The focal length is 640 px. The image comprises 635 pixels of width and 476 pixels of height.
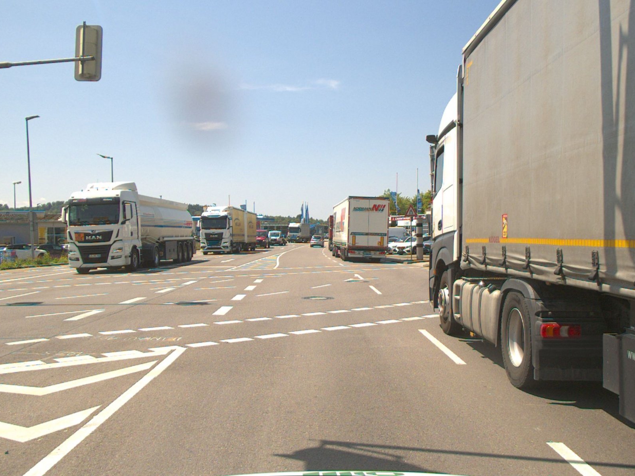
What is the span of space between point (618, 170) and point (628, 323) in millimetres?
1692

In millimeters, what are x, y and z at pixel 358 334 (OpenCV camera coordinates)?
(647, 1446, 10095)

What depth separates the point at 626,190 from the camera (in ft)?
14.6

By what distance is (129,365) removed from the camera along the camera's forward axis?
756cm

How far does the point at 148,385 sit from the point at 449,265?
556cm

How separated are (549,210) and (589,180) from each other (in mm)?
745

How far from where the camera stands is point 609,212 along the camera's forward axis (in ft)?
15.3

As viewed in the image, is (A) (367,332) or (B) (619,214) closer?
(B) (619,214)

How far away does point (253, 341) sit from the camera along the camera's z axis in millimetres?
9266

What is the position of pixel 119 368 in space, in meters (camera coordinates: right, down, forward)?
(-2.24, 1.41, 7.26)

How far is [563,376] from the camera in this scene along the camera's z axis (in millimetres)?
5603

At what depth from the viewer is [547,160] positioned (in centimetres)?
582

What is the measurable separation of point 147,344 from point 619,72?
6.83 meters

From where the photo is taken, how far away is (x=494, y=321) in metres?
7.54

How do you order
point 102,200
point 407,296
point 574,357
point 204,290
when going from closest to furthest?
1. point 574,357
2. point 407,296
3. point 204,290
4. point 102,200

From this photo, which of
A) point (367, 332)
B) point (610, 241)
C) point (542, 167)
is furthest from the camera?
point (367, 332)

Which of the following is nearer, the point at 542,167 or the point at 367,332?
the point at 542,167

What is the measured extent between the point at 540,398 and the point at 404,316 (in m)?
6.40

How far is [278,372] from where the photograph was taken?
23.5ft

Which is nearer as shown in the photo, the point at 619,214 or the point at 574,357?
the point at 619,214

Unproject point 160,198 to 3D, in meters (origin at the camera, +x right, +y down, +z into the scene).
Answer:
(-8.40, -2.00, 34.26)

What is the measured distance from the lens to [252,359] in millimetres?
7938

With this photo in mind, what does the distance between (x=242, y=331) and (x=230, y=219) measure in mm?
45333
